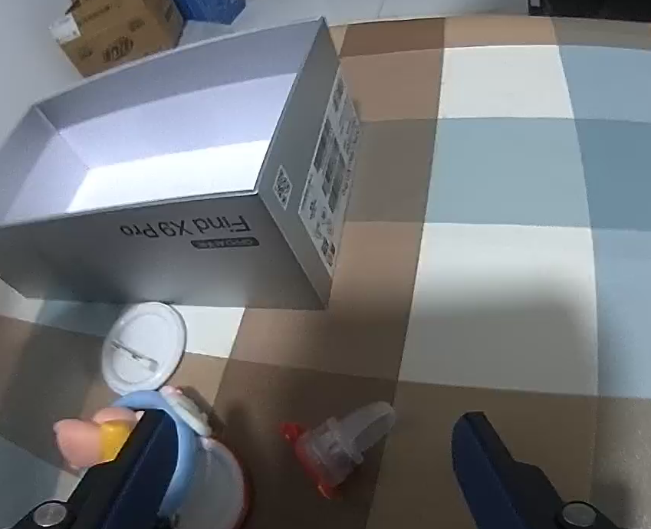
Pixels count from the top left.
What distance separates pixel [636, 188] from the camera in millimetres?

The depth is 154 millimeters.

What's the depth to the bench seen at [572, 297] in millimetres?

I'd say 140 millimeters.

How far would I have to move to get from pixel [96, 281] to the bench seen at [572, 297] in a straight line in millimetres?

approx 184 millimeters

